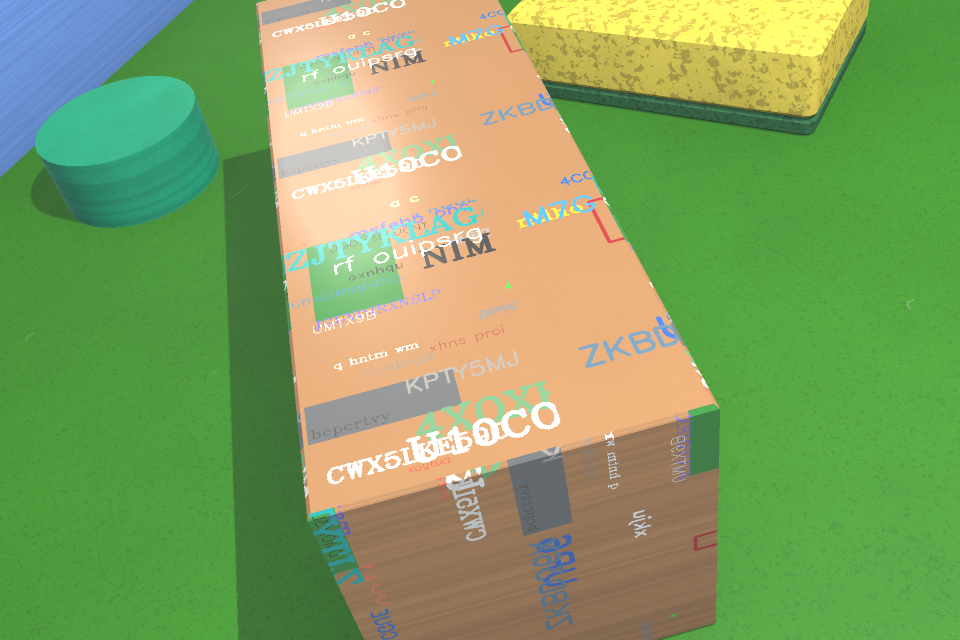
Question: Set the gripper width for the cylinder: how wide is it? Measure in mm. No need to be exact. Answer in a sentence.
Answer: I'd put it at 56 mm.

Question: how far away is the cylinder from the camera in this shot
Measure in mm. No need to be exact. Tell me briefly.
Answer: 334 mm from the camera.

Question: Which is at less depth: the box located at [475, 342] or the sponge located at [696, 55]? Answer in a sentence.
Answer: The box is nearer.

